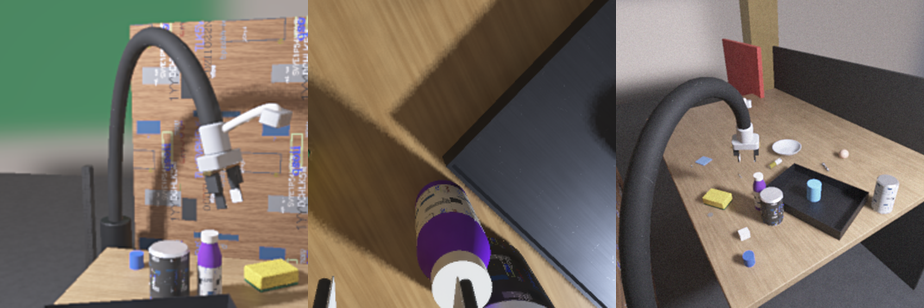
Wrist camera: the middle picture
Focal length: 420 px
Going straight from the bottle at x=451, y=243 to the spot at pixel x=583, y=273 covers 18.4 cm.
Of the bottle at x=451, y=243 and the spot at pixel x=545, y=178, the more distant from the viewpoint is the spot at pixel x=545, y=178.
By my estimate, the spot at pixel x=351, y=70 is 32.1 cm from the camera.
The z-distance from the camera to the spot at pixel x=347, y=175 is 33.5 cm.
The spot at pixel x=338, y=137 has a depth from the camera of 32.9 cm.
In this image, the depth of the spot at pixel x=583, y=273 is roughly 37.1 cm.
